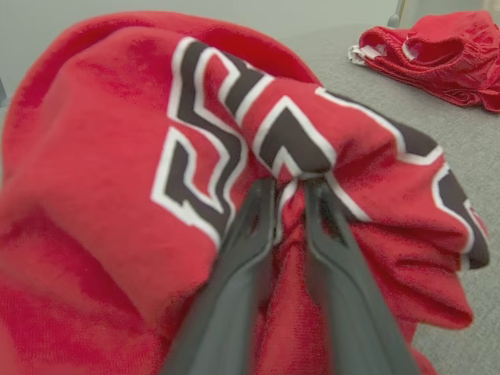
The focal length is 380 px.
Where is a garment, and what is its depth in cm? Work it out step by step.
Position in the image: (453, 57)
Edges: (438, 98), (474, 12)
Size in pixels = √((474 - 438)² + (98 - 12)²) = 93 px
Real size ≈ 8.4 cm
Distance = focal length · real size / size in pixels = 380 · 8.4 / 93 = 34.3 cm
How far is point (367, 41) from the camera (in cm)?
38.7
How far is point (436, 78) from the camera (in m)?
0.33
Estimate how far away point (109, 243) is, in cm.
7.4
